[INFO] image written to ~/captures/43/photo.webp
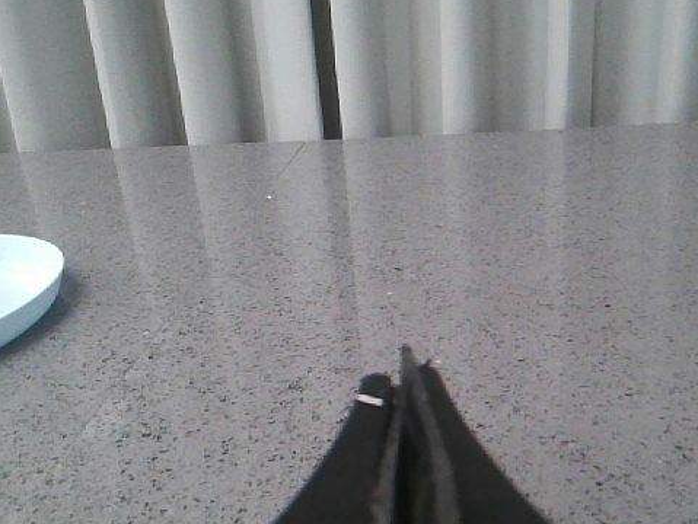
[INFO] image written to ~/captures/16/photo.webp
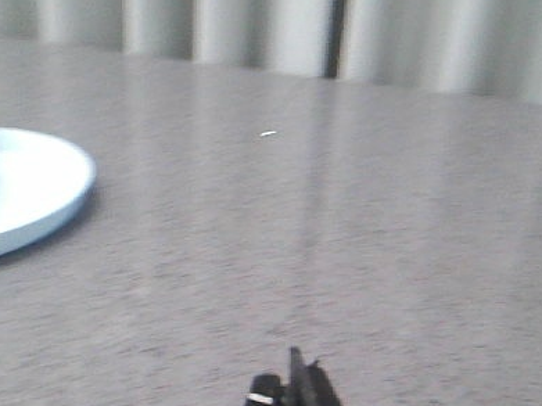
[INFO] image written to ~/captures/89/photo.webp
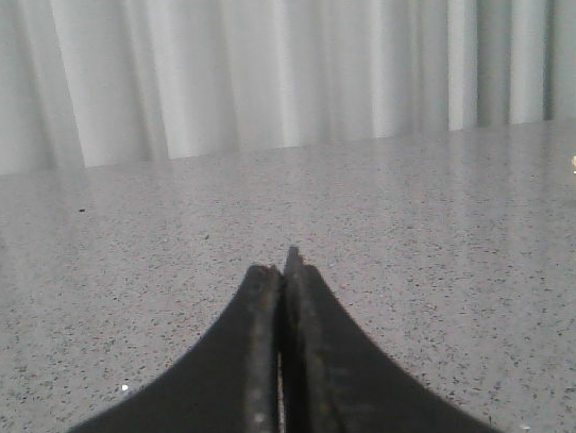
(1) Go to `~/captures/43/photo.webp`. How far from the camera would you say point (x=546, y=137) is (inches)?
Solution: 28.0 inches
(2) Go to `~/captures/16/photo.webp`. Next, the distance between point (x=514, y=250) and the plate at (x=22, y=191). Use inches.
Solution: 12.9 inches
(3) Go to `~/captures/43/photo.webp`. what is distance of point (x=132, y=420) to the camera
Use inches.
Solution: 12.4 inches
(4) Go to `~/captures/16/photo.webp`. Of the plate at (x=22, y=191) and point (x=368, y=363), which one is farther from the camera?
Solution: The plate at (x=22, y=191)
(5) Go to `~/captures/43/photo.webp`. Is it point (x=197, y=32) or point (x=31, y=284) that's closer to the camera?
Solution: Point (x=31, y=284)
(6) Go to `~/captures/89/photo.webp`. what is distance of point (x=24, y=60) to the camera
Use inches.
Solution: 28.5 inches
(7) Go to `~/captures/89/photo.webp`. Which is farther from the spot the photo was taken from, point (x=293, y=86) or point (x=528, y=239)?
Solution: Point (x=293, y=86)
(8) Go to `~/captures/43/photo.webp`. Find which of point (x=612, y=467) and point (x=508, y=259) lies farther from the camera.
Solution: Point (x=508, y=259)
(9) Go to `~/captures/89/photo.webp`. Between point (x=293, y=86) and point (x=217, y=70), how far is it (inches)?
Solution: 4.4 inches
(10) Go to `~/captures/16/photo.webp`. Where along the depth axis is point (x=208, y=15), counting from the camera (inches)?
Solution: 31.3 inches
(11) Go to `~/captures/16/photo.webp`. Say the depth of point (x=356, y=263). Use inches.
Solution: 16.1 inches
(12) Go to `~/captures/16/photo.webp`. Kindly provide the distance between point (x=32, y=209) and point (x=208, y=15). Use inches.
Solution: 16.7 inches
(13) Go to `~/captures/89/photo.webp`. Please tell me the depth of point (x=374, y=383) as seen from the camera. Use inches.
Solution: 2.9 inches
